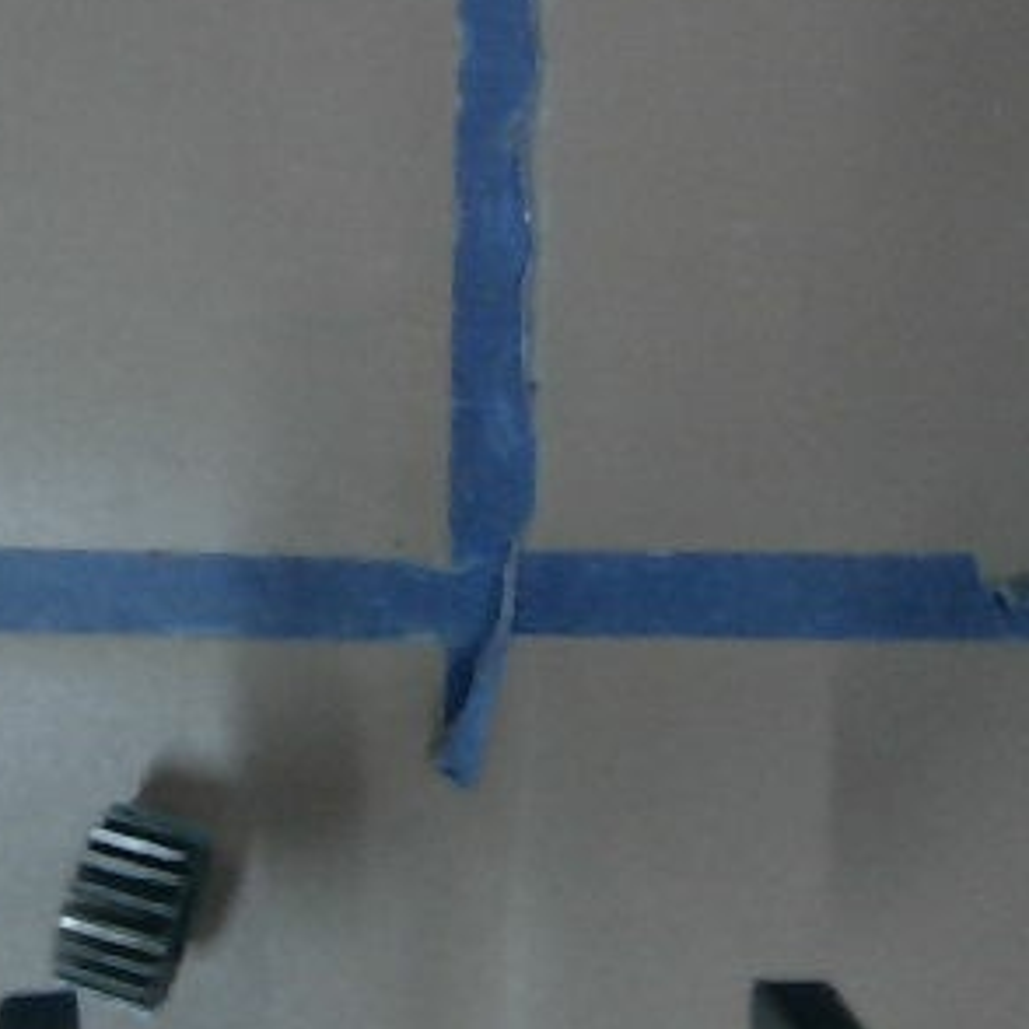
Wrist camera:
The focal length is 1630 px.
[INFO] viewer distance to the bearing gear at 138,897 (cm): 18.4
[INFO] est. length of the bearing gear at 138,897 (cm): 2.1
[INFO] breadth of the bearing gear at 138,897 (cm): 1.5
